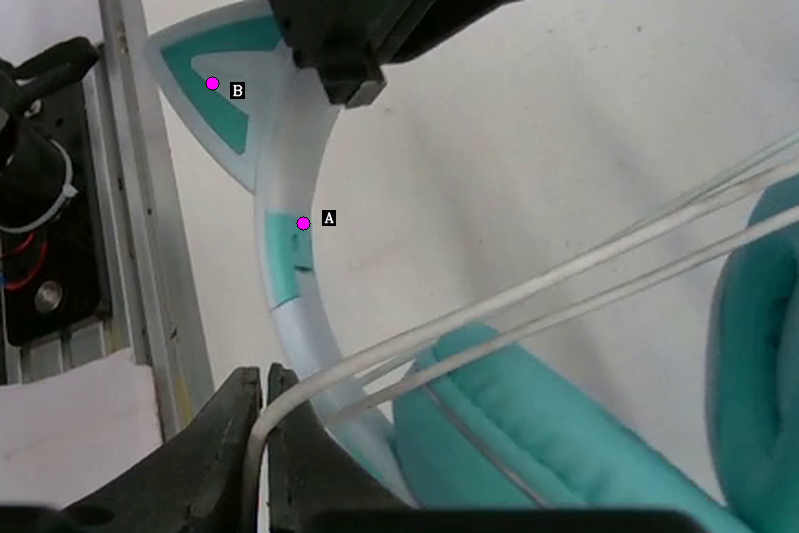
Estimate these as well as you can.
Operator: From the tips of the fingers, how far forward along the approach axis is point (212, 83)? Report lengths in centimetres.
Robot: 7.3
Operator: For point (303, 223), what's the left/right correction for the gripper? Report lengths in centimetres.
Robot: right by 0.8
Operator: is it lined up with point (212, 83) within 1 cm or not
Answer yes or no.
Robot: No.
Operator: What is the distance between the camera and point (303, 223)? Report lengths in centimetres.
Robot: 18.1
